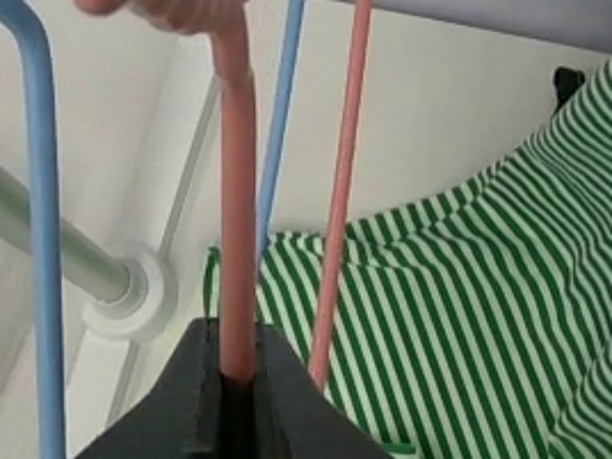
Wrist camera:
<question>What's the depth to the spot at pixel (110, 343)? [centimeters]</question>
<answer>Around 51.9 cm.</answer>
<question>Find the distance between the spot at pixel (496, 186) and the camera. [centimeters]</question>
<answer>Around 51.5 cm.</answer>
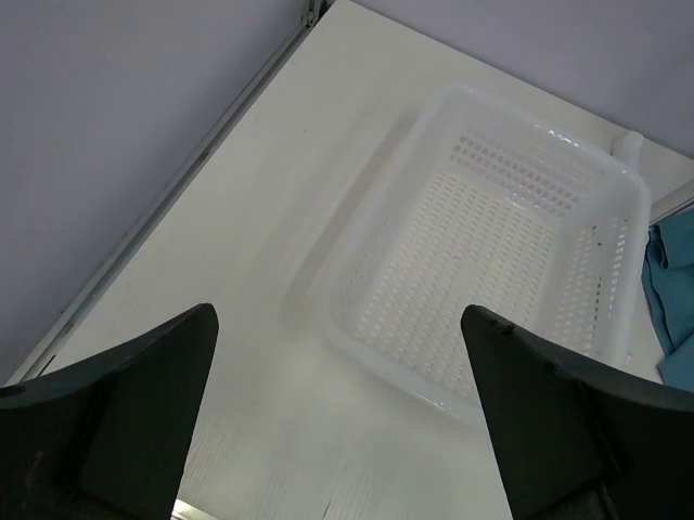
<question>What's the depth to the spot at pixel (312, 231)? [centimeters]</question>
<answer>Around 48.3 cm.</answer>
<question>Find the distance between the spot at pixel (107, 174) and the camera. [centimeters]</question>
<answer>Around 41.1 cm.</answer>
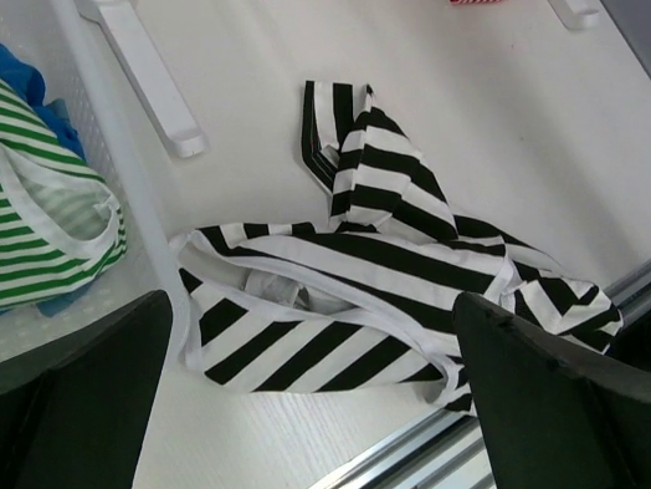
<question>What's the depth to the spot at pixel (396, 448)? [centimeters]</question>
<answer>Around 41.9 cm.</answer>
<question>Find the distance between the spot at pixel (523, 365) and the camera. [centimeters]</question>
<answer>Around 10.0 cm.</answer>
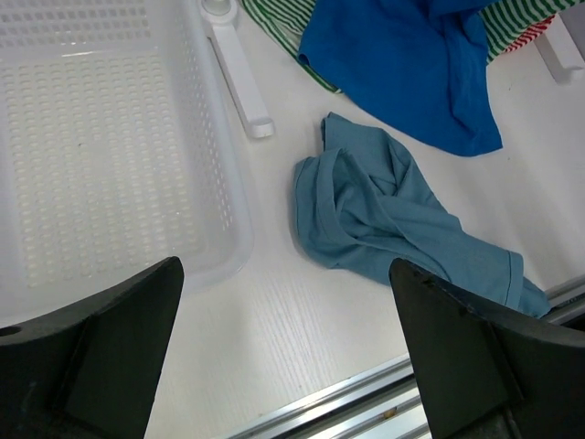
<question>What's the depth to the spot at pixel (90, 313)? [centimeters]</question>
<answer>Around 8.8 cm.</answer>
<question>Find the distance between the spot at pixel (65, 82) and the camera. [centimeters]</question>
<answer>Around 40.5 cm.</answer>
